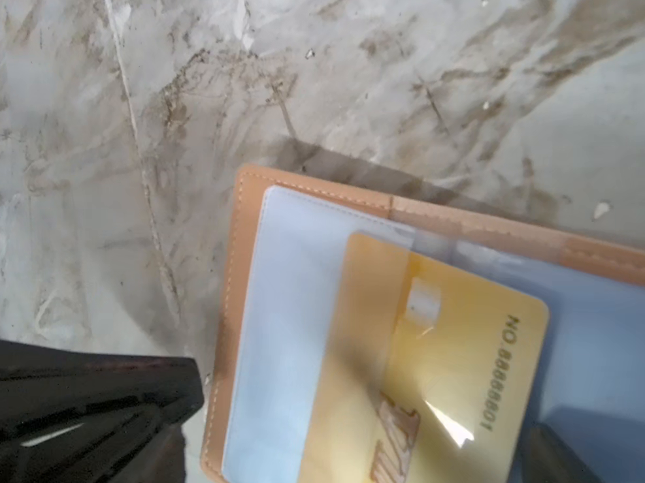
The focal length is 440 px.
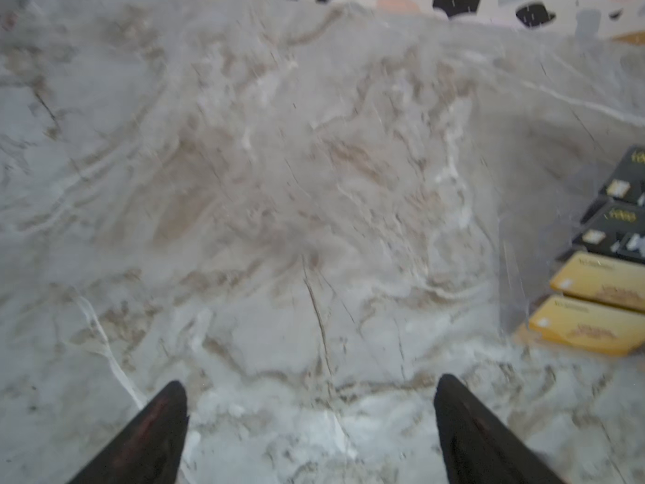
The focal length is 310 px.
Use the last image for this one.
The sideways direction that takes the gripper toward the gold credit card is right.
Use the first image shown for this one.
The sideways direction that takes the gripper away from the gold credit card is left.
